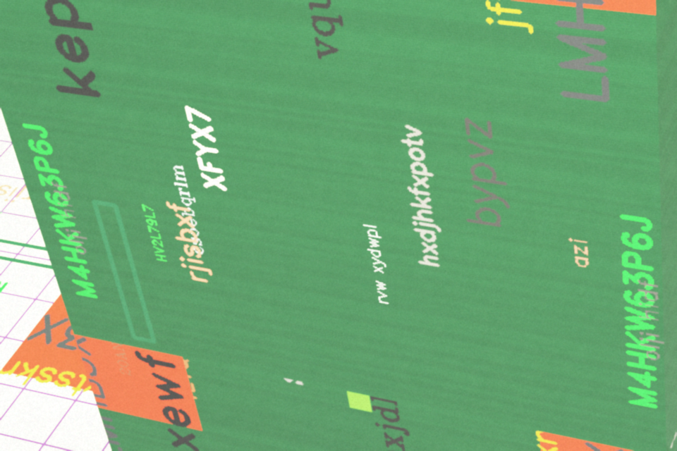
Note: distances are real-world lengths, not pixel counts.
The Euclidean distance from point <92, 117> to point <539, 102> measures 5.3 in.
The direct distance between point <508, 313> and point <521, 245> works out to 1.0 in.
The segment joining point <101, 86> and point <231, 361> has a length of 4.0 in.
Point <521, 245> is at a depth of 17.0 in.
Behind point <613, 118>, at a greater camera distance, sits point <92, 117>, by 2.9 in.
